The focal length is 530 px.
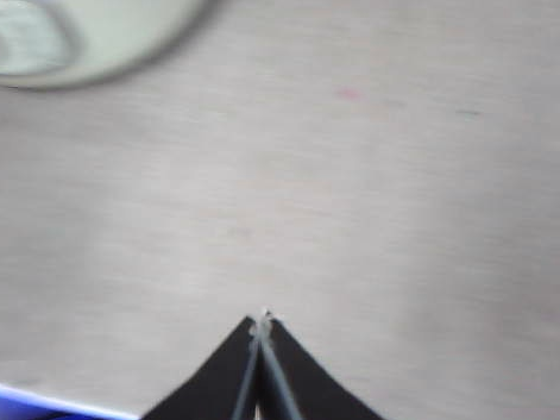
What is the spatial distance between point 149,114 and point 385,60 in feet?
0.602

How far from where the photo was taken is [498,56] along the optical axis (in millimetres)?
410

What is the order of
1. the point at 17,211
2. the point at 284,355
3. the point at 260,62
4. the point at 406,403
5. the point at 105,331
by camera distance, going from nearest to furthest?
the point at 284,355
the point at 406,403
the point at 105,331
the point at 17,211
the point at 260,62

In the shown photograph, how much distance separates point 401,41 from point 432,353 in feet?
0.771

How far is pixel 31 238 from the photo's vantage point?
368mm

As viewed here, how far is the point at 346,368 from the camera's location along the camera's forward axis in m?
0.330

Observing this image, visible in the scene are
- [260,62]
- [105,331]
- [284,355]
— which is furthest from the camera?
[260,62]

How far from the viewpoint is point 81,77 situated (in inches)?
15.12

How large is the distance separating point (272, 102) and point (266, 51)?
1.83 inches

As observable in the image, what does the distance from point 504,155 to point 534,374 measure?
0.147m

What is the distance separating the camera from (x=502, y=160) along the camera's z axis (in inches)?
14.91

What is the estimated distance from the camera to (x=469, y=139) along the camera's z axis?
385 millimetres

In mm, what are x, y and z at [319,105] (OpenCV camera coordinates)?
(29, -78, 401)

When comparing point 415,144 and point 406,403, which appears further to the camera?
point 415,144

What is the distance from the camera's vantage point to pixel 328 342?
33.6cm

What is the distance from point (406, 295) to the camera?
34.5 cm

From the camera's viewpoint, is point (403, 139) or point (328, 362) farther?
point (403, 139)

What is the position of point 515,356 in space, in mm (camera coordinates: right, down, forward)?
(143, 89, 330)

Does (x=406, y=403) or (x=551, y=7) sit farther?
(x=551, y=7)

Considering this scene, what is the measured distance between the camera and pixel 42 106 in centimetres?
40.9

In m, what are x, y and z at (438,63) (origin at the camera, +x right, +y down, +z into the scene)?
(0.118, -0.110, 0.410)

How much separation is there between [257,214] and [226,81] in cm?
11.3

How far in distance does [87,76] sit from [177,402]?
1.143 feet
